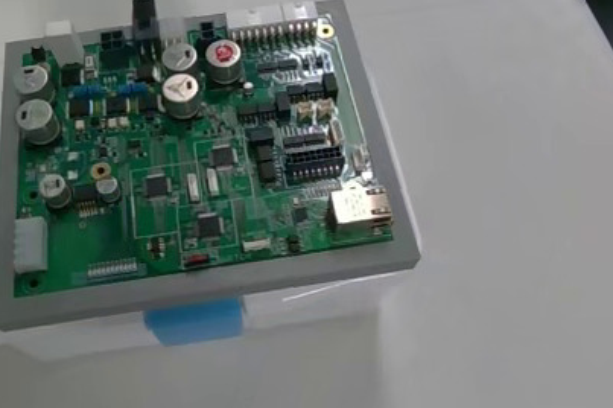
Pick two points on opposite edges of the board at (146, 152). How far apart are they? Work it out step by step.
Physical size ≈ 17.0 cm
Edges: (18, 170), (361, 122)
Size in pixels = √((361 - 18)² + (170 - 122)²) = 346 px
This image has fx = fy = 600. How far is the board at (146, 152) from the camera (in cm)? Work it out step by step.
Depth = focal length · physical size / size in pixels = 600 · 17.0 / 346 = 29.5 cm
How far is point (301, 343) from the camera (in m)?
0.40
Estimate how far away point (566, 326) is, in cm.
39.0
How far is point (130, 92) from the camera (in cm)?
30.9
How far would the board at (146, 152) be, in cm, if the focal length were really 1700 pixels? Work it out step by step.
Depth = focal length · physical size / size in pixels = 1700 · 17.0 / 346 = 83.5 cm
